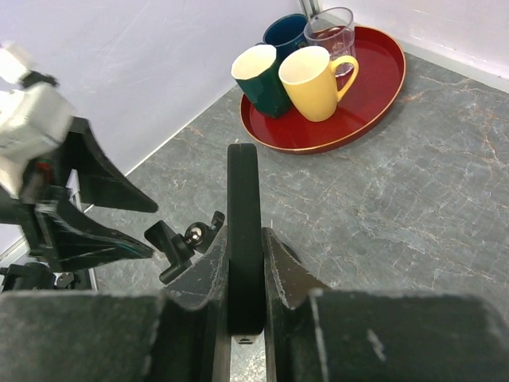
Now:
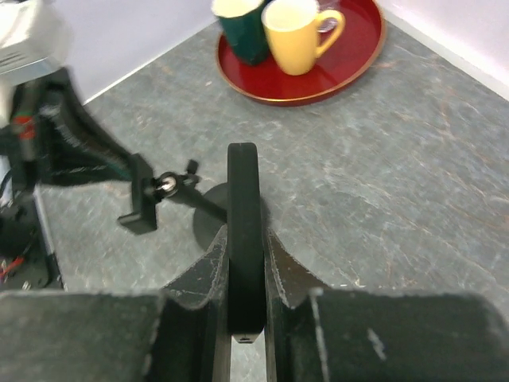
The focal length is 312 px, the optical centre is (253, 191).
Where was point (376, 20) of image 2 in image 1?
[397, 55]
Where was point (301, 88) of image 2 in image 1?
[326, 134]
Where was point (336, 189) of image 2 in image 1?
[373, 236]
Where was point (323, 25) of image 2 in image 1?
[341, 69]
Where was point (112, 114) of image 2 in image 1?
[152, 180]
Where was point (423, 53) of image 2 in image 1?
[453, 80]
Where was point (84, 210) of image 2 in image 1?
[129, 274]
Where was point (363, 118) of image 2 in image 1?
[394, 155]
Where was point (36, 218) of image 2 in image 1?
[89, 283]
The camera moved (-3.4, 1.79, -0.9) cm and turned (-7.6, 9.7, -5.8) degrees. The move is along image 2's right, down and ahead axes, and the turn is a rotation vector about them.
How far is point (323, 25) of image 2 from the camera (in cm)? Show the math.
Same point in image 1: (341, 69)
Lens distortion: small
Without the rotation = (341, 69) rotated by (7.6, -9.7, 5.8) degrees = (304, 31)
Shift in x = 304 − 323 = -19 px
Pixels from centre = 304 − 253 = 51 px
Depth = (focal length × move right − pixels from centre × move ahead) / shift = (312 × (-3.4) − 51 × (-0.9)) / (-19) = (-1060.8 − (-45.9)) / (-19) = -1014.9 / (-19) = 53.4 cm
